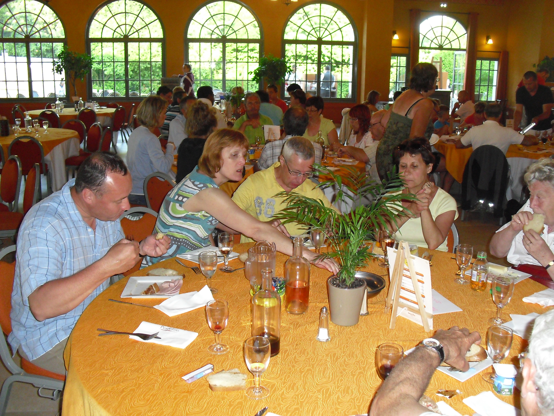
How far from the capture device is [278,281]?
1896 millimetres

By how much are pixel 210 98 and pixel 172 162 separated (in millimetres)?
3839

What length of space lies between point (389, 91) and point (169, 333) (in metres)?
15.0

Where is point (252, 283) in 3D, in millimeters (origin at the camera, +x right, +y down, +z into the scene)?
(-105, 320, 1941)

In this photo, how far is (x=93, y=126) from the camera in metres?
7.10

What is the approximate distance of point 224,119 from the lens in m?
7.11

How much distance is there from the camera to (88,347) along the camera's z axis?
4.88 ft

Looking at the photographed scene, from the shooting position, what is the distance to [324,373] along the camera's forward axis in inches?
54.6

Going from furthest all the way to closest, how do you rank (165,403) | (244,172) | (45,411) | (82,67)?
(82,67), (244,172), (45,411), (165,403)

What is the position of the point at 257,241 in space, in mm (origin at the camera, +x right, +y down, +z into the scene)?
(-107, 182, 2502)

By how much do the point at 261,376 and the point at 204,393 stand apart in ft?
0.57

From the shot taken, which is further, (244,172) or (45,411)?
(244,172)

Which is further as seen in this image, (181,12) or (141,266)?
(181,12)

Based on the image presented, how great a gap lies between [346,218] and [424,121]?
2.55m

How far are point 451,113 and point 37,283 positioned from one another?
14572mm

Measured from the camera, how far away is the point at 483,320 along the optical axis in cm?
173

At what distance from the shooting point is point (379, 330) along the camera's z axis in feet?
5.48

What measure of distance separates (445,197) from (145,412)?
217cm

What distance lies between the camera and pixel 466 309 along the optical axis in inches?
71.7

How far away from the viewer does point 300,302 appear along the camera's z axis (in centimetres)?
177

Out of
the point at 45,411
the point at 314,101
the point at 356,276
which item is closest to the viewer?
the point at 356,276

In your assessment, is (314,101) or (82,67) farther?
(82,67)

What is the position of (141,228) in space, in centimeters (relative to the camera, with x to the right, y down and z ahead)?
(-79, 12, 266)
